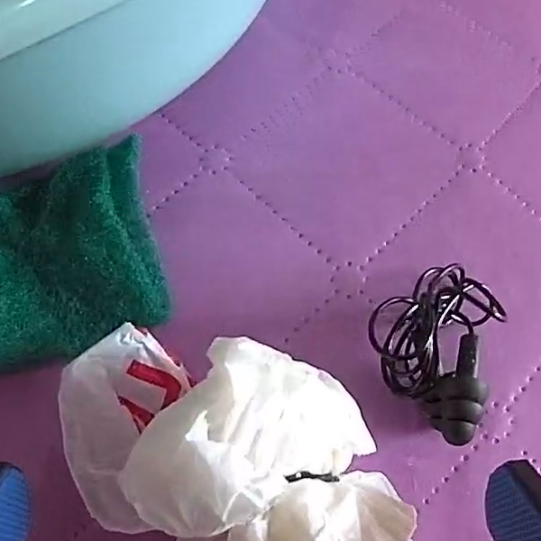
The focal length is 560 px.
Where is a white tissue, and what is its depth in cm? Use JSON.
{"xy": [264, 418], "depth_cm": 10.2}
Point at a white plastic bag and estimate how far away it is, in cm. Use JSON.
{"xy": [124, 378], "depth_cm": 13.1}
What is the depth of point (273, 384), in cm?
10.6
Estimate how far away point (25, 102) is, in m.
0.120
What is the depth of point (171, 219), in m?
0.167
